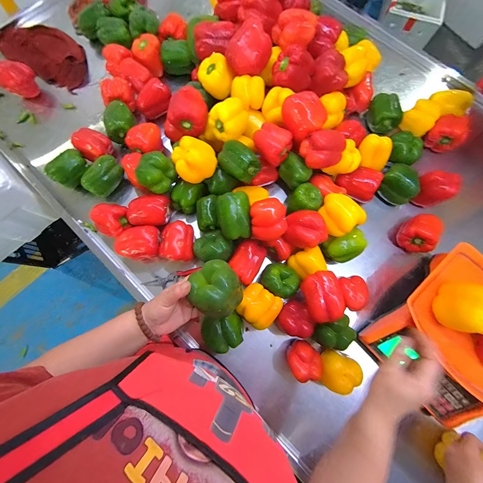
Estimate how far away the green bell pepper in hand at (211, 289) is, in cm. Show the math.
Opposite edges: (215, 259), (215, 318)
Real size ≈ 10.0 cm
Apparent size = 318 − 259 = 59 px
Focal length ≈ 230 px
Distance = focal length × real size ÷ apparent size = 230 × 10.0 ÷ 59 = 39.0 cm
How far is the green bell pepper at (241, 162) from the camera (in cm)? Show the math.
Opposite edges: (223, 145), (259, 170)
Real size ≈ 10.0 cm
Apparent size = √((259 − 223)² + (170 − 145)²) = 44 px
Distance = focal length × real size ÷ apparent size = 230 × 10.0 ÷ 44 = 52.3 cm
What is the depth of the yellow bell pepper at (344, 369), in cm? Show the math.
Opposite edges: (341, 353), (341, 395)
Real size ≈ 8.6 cm
Apparent size = 395 − 353 = 42 px
Distance = focal length × real size ÷ apparent size = 230 × 8.6 ÷ 42 = 47.1 cm
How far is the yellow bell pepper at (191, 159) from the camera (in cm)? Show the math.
Opposite edges: (193, 137), (193, 183)
Real size ≈ 10.4 cm
Apparent size = 183 − 137 = 46 px
Distance = focal length × real size ÷ apparent size = 230 × 10.4 ÷ 46 = 52.0 cm
